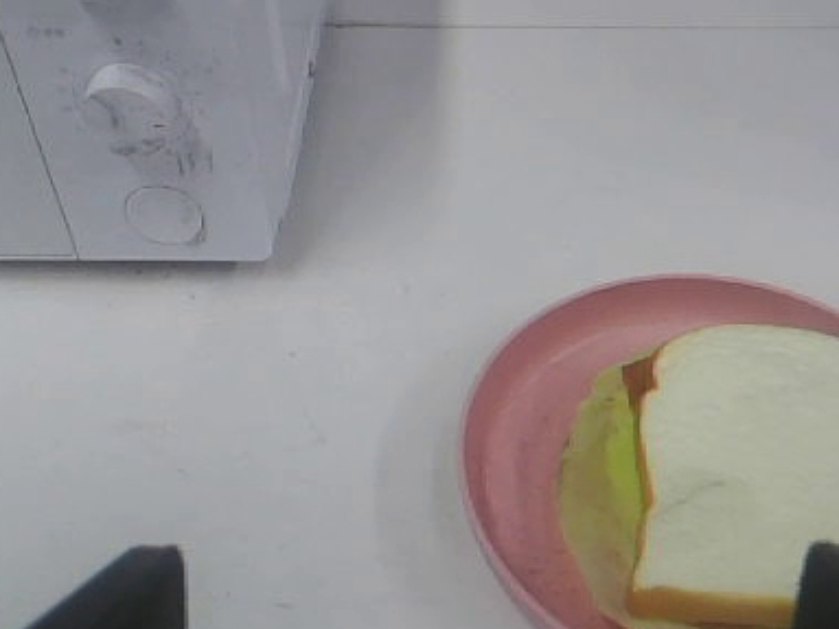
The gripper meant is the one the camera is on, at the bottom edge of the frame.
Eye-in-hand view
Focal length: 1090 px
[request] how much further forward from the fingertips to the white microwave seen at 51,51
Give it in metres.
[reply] About 0.360 m
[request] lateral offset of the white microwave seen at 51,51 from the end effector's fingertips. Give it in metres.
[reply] Left by 0.170 m
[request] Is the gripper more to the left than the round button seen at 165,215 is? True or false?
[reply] False
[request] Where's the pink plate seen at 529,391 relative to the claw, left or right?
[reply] Right
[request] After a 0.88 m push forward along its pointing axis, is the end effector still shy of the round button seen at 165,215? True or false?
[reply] False
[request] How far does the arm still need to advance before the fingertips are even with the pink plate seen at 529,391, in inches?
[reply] About 13.4 in
